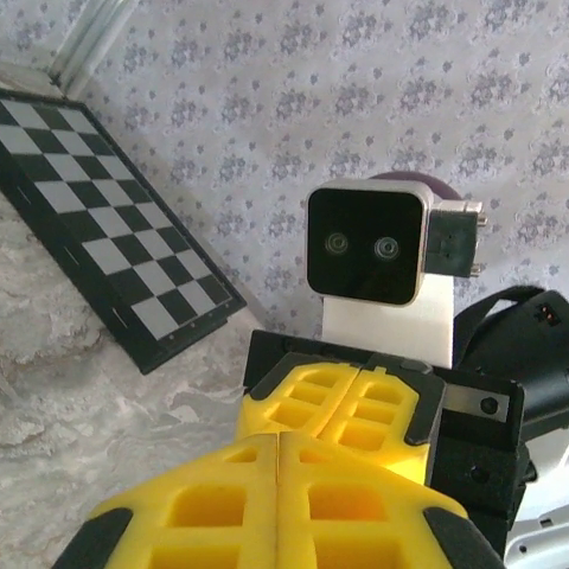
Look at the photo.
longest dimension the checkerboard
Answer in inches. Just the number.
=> 14.1
